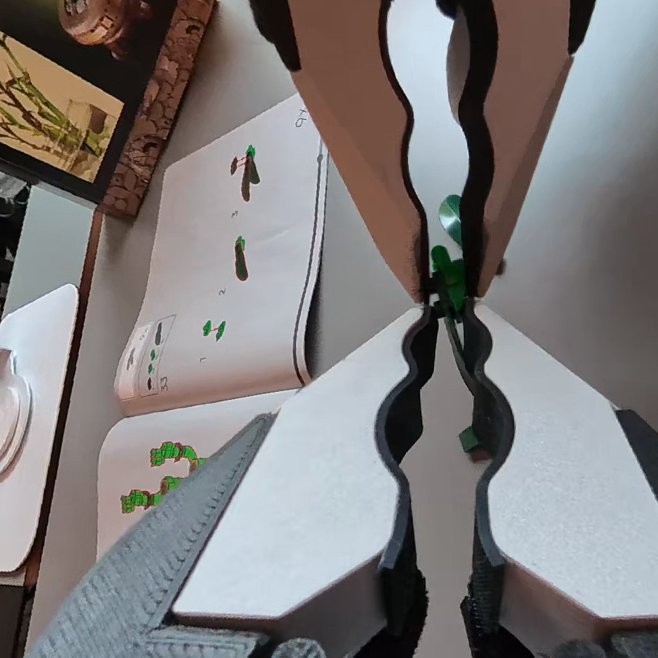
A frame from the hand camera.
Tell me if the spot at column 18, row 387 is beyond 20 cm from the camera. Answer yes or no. Yes.
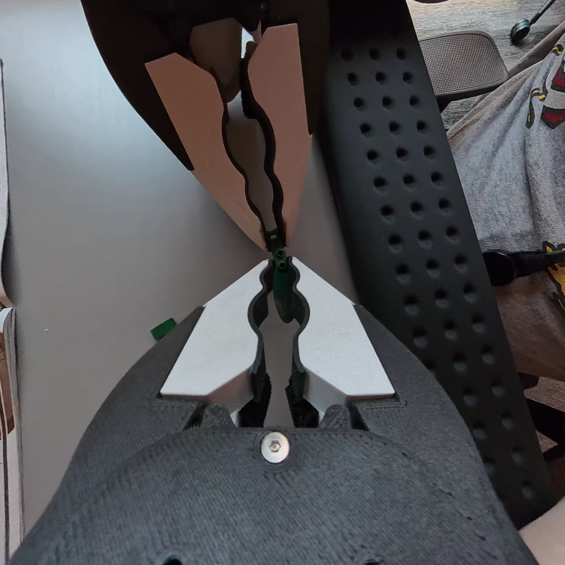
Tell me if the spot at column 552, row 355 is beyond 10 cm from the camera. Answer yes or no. Yes.
